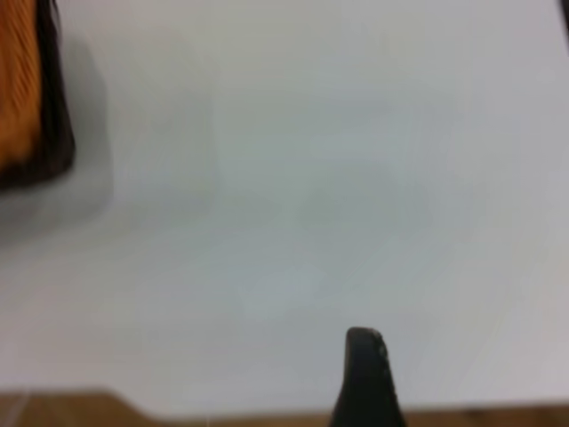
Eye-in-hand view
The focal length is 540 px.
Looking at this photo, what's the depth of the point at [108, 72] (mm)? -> 531 millimeters
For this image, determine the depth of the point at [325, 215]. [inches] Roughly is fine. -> 19 inches
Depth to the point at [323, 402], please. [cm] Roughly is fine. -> 44 centimeters
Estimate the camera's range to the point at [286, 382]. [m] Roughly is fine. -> 0.44 meters
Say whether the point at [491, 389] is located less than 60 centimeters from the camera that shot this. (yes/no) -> Yes
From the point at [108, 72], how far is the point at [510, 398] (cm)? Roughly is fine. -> 46 centimeters
